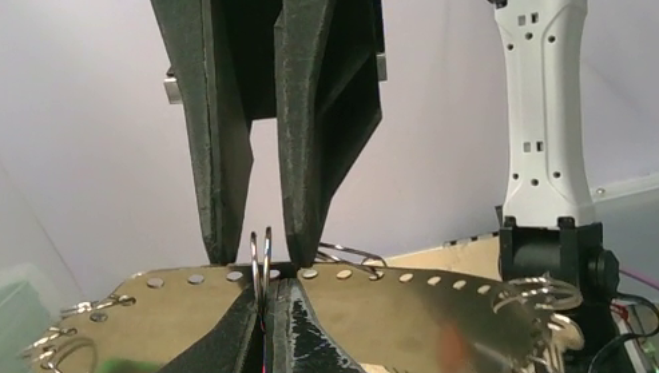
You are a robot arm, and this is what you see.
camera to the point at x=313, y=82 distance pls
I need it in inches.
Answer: Approximately 5.6in.
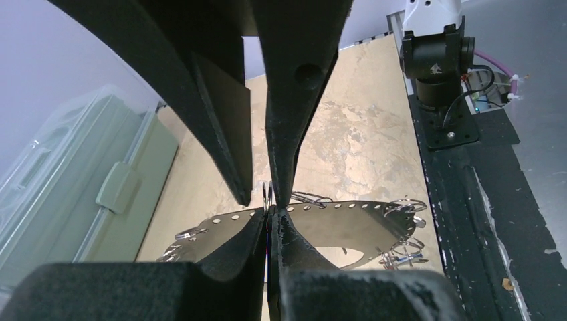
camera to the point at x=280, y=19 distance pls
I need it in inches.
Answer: Approximately 2.4in.
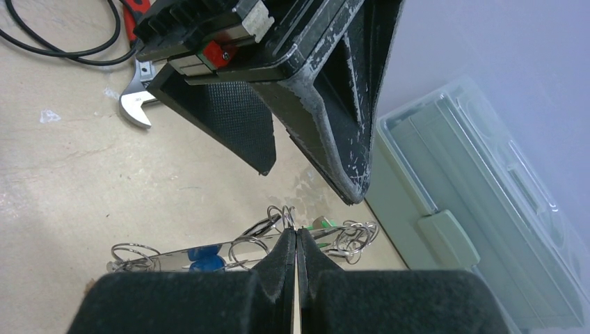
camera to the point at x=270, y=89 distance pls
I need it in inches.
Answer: Approximately 3.3in.
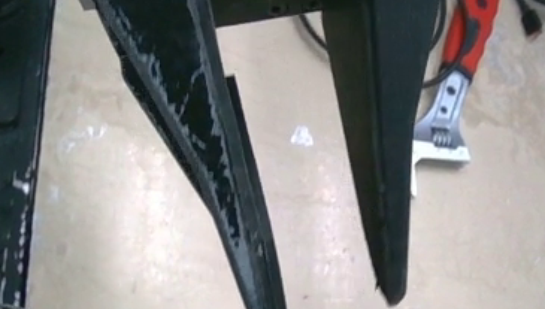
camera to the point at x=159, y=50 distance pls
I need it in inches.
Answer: Approximately 4.5in.
